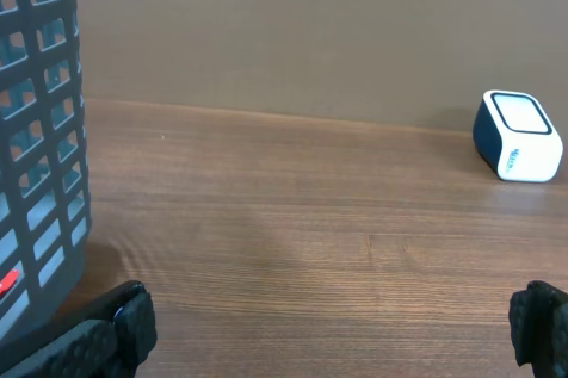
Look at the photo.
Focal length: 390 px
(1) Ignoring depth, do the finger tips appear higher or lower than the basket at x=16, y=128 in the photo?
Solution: lower
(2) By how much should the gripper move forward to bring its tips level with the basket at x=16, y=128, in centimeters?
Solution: roughly 10.8 centimeters
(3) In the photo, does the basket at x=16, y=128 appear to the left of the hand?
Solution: yep
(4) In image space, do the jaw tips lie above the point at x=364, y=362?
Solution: yep
